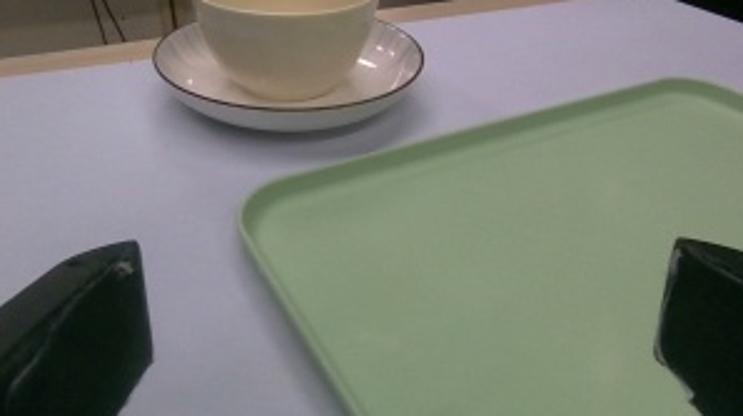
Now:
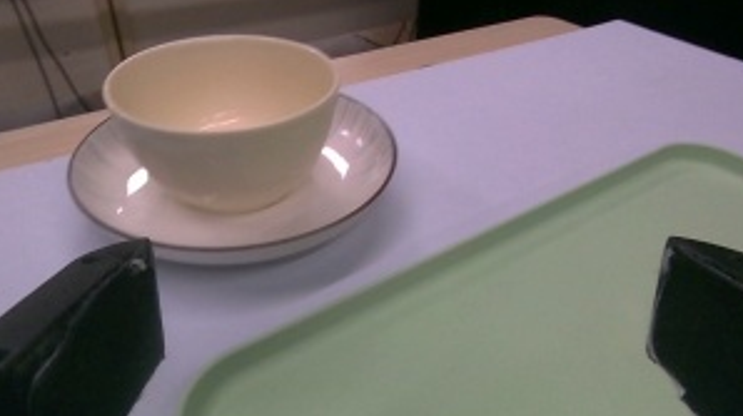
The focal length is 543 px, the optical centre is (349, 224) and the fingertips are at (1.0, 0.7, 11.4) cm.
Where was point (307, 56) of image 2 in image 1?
out of view
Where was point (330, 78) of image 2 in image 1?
out of view
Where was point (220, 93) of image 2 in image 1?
out of view
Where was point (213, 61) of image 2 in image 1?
out of view
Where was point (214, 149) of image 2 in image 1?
[275, 30]
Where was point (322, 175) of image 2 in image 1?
[358, 78]
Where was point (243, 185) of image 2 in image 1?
[293, 71]
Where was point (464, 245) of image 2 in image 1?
[474, 128]
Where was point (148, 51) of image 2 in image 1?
out of view
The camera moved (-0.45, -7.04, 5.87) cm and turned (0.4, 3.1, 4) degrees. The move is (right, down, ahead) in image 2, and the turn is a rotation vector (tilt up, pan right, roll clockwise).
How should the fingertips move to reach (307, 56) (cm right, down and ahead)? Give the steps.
Match in image 1: out of view, so can't triangulate
Depth ≈ 32.1 cm
Right of the camera = (x − centre x) × depth ÷ focal length = (307 − 349) × 32.1 ÷ 543 = -2.5 cm
Down from the camera = (y − centre y) × depth ÷ focal length = (56 − 224) × 32.1 ÷ 543 = -9.9 cm
From the fingertips = (right, down, depth) − fingertips = (-2.5, -9.9, 32.1) − (1.0, 0.7, 11.4) = (-3.5, -10.6, 20.7) cm
Between the fingers? no
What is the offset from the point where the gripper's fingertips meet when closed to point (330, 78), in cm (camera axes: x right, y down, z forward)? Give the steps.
Match in image 1: out of view, so can't triangulate
Depth ≈ 30.6 cm
Right of the camera = (x − centre x) × depth ÷ focal length = (330 − 349) × 30.6 ÷ 543 = -1.1 cm
Down from the camera = (y − centre y) × depth ÷ focal length = (78 − 224) × 30.6 ÷ 543 = -8.2 cm
From the fingertips = (right, down, depth) − fingertips = (-1.1, -8.2, 30.6) − (1.0, 0.7, 11.4) = (-2.1, -8.9, 19.2) cm
Between the fingers? no
